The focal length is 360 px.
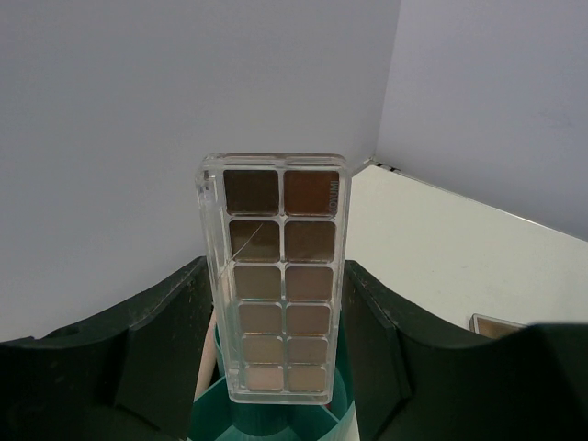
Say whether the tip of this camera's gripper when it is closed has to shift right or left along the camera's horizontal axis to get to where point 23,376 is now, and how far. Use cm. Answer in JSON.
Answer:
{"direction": "left", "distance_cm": 3.1}

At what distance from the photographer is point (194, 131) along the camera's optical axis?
38.9cm

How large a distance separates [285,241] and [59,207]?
267mm

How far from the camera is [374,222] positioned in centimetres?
55.3

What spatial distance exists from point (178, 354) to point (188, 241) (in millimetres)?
359

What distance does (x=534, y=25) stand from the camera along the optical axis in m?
0.518

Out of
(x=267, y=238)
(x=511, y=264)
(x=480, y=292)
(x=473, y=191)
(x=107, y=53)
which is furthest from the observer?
(x=473, y=191)

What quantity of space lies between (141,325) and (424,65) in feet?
2.277

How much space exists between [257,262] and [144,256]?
1.013 ft

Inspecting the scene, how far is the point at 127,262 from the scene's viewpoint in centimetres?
39.0

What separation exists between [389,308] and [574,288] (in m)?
0.493

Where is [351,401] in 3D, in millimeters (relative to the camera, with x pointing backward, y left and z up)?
(-241, -41, -118)

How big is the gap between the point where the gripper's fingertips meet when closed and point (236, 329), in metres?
0.032

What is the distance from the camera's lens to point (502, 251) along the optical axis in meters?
0.505

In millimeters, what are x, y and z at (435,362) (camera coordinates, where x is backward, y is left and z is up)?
(-51, -21, -20)

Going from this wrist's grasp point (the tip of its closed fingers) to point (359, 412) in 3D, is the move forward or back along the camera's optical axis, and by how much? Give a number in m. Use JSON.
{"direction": "back", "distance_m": 0.040}

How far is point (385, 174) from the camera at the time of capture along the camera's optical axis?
2.239ft

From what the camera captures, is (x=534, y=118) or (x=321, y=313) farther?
(x=534, y=118)

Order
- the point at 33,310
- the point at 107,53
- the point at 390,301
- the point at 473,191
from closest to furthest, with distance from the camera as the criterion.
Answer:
the point at 390,301
the point at 107,53
the point at 33,310
the point at 473,191

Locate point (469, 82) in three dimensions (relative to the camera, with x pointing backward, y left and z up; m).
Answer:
(-0.603, -0.304, 0.244)

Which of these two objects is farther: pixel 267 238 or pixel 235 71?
pixel 235 71

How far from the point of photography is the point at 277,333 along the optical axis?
0.154 metres

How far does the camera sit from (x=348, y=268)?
13.0cm

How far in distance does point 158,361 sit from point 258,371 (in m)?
0.083

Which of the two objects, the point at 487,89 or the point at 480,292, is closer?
the point at 480,292

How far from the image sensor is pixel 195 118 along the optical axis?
383 mm

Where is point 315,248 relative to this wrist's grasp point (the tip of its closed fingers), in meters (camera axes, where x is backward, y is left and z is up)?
(0.015, -0.015, 0.009)
